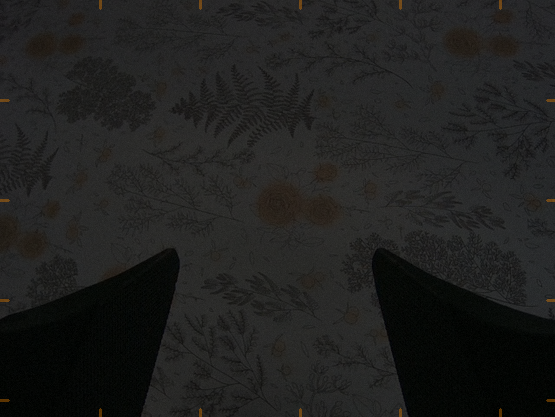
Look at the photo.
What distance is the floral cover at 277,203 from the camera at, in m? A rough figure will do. Around 0.33 m
